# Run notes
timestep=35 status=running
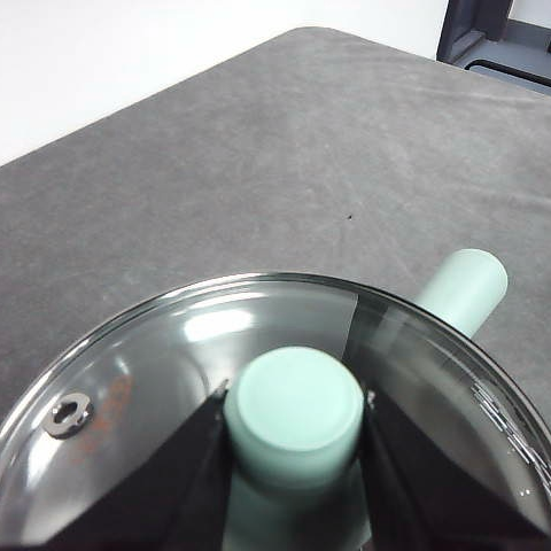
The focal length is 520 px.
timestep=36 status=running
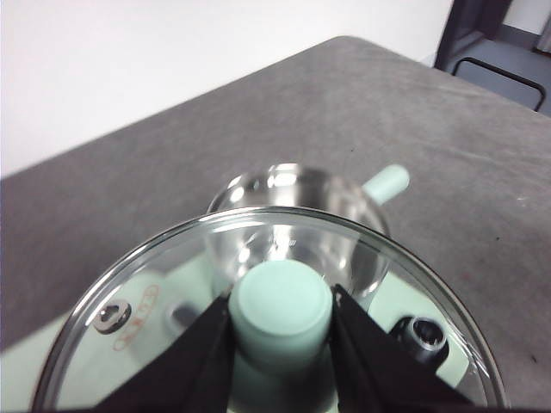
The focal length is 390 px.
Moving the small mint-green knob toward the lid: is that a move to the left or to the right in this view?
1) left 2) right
1) left
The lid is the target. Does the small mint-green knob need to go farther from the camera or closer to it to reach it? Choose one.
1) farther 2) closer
1) farther
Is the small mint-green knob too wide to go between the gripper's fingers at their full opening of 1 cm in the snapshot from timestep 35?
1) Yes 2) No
1) Yes
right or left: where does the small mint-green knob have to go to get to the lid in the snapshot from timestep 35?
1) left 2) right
1) left
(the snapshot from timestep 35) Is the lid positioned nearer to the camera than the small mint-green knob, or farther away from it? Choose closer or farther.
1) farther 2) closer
1) farther
